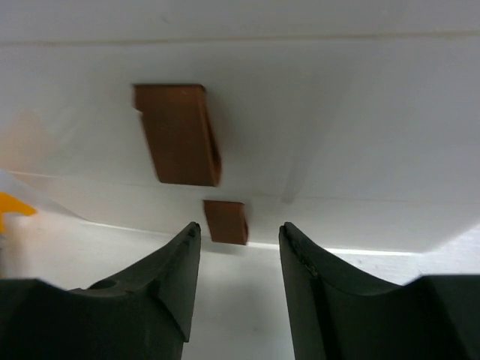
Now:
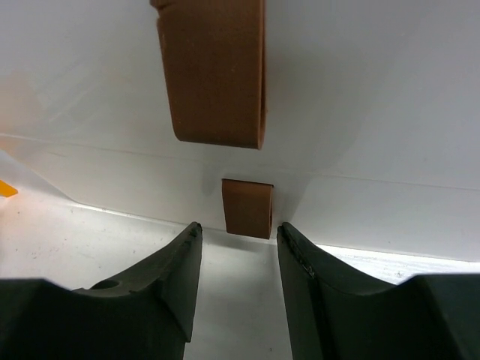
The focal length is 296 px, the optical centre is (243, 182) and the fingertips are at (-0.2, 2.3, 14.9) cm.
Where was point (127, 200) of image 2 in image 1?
[129, 218]
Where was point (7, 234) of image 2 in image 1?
[29, 247]
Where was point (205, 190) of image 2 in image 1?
[192, 207]
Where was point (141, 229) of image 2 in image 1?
[144, 239]
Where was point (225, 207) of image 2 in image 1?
[208, 220]
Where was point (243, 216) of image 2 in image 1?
[222, 226]
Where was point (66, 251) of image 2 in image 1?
[81, 260]
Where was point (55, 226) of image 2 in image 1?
[71, 239]
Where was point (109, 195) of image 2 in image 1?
[116, 212]
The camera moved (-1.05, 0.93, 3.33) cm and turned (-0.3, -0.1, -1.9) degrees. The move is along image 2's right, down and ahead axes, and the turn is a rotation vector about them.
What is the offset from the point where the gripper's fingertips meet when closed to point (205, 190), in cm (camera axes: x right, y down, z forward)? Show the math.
In image 1: (192, 207)
Lens distortion: small
Without the rotation = (192, 207) rotated by (0.3, 0.1, 1.9) degrees = (192, 204)
Parallax in y = 204 − 190 = 14 px
Pixels from centre = 204 − 182 = 22 px
Depth = (focal length × move down − pixels from centre × move ahead) / parallax = (296 × 0.93 − 22 × 3.33) / 14 = (275.28 − 73.26) / 14 = 202.02 / 14 = 14.4 cm
Right of the camera = (x − centre x) × depth / focal length = (205 − 243) × 14.4 / 296 = -1.8 cm
Down from the camera = (y − centre y) × depth / focal length = (190 − 182) × 14.4 / 296 = 0.4 cm
Offset = (right, down, depth) − fingertips = (-1.8, 0.4, 14.4) − (-0.2, 2.3, 14.9) = (-1.6, -1.9, -0.5) cm
Would closing now pinch that exact spot? maybe
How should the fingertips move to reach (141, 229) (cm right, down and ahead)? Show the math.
In image 1: (144, 239)
Lens distortion: small
Without the rotation = (144, 239) rotated by (0.3, 0.1, 1.9) degrees = (143, 234)
Parallax in y = 234 − 229 = 5 px, too small to triangulate
Depth by eye ≈ 17.3 cm
Right of the camera = (x − centre x) × depth / focal length = (141 − 243) × 17.3 / 296 = -6.0 cm
Down from the camera = (y − centre y) × depth / focal length = (229 − 182) × 17.3 / 296 = 2.7 cm
Offset = (right, down, depth) − fingertips = (-6.0, 2.7, 17.3) − (-0.2, 2.3, 14.9) = (-5.8, 0.4, 2.4) cm
Would closing now pinch that exact spot? no
